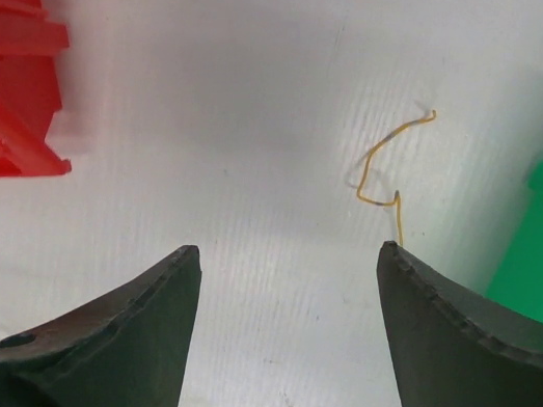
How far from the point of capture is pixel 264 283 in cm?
24.0

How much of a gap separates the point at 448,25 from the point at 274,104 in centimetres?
8.7

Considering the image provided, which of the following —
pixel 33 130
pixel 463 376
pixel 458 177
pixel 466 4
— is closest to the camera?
pixel 463 376

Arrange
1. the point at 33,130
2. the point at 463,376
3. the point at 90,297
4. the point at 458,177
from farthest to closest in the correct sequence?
1. the point at 90,297
2. the point at 458,177
3. the point at 33,130
4. the point at 463,376

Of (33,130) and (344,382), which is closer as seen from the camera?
(33,130)

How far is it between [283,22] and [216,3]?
31mm

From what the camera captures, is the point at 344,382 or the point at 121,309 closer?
the point at 121,309

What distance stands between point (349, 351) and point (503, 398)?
20.0 centimetres

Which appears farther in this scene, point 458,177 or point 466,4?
point 458,177

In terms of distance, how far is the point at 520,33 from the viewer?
0.658 feet

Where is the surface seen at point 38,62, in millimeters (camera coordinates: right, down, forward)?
(-95, -57, 185)

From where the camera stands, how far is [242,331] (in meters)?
0.248

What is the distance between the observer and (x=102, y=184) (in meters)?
0.224

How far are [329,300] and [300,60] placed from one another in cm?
12.5

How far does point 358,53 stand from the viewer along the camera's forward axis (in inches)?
8.04

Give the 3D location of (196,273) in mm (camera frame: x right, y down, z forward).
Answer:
(-23, 22, 143)

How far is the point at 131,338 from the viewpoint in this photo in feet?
0.280

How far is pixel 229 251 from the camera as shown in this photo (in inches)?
9.21

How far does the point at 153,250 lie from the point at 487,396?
19.3cm

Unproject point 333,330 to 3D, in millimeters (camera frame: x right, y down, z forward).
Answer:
(35, 71, 248)

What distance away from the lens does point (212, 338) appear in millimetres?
250

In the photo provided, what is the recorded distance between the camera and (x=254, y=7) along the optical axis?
199mm

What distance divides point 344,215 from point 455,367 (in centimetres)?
15.2
